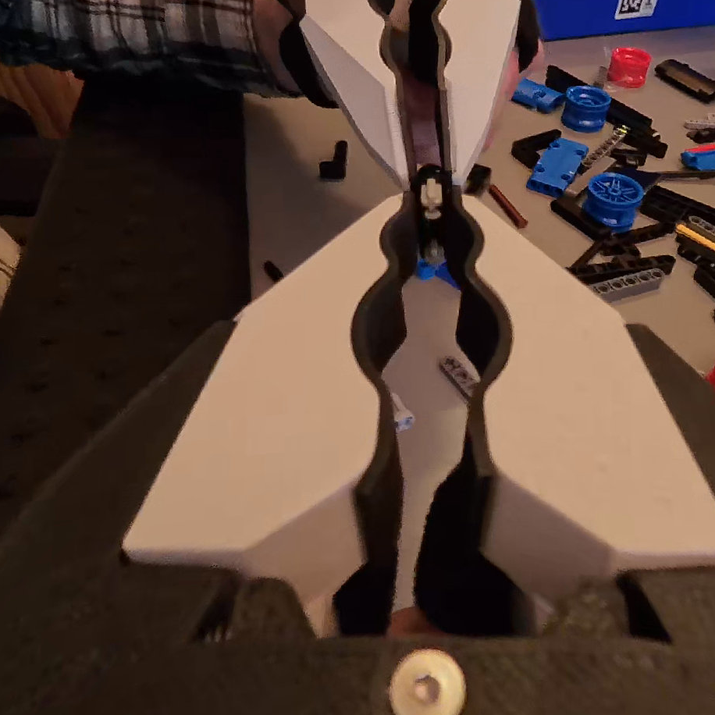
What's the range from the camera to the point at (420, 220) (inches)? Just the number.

5.3

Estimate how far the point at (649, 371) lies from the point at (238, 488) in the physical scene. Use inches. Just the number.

2.1

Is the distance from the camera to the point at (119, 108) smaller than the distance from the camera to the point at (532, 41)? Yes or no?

no

